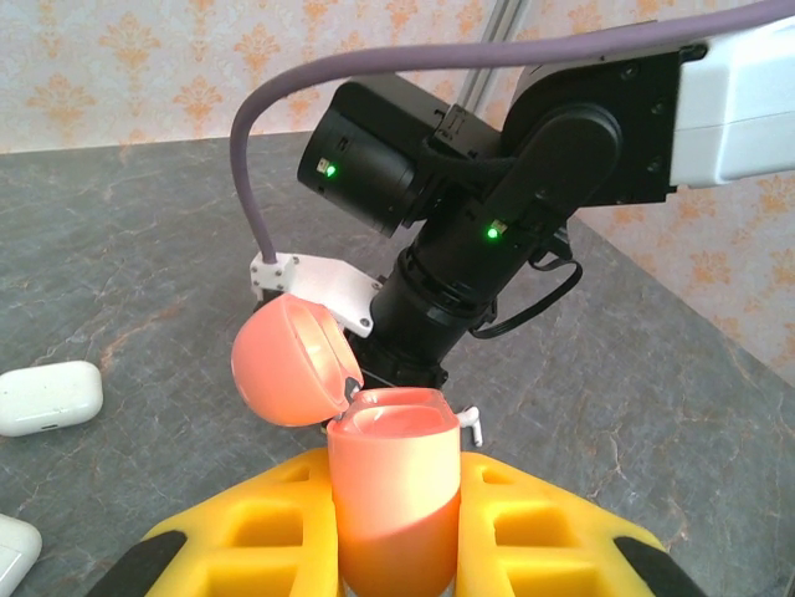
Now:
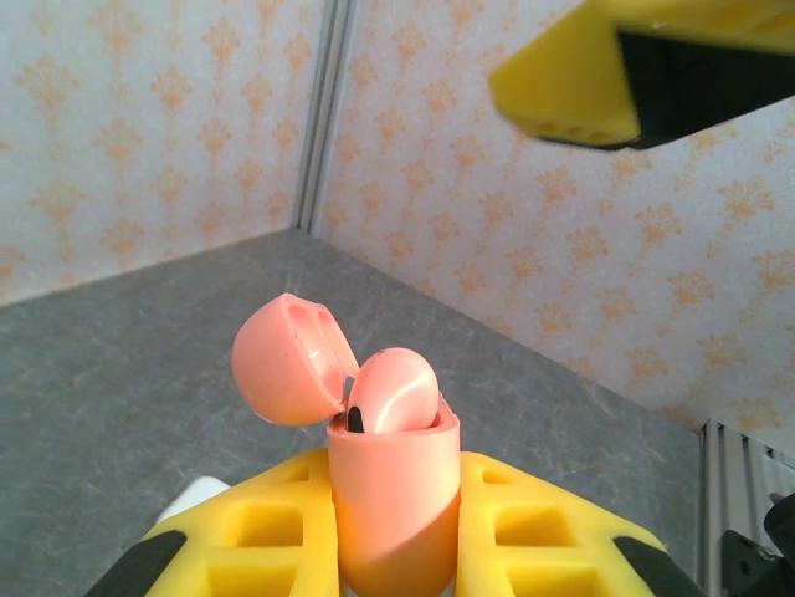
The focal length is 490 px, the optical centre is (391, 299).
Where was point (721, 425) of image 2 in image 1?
out of view
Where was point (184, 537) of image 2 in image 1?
on the gripper
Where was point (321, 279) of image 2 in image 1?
hidden
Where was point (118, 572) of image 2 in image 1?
on the gripper
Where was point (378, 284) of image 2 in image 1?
hidden
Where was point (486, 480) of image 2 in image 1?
on the gripper
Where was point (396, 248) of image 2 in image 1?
hidden
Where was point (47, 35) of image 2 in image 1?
out of view
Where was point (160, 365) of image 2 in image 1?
[321, 219]
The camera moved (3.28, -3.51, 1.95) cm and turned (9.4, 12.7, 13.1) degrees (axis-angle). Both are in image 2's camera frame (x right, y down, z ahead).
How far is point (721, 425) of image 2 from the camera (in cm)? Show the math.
Match in image 1: out of view, so can't triangulate
Estimated depth ≈ 65.8 cm
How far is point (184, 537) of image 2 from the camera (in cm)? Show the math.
Match in image 1: it moves with the camera, so can't triangulate
Estimated depth ≈ 6.7 cm
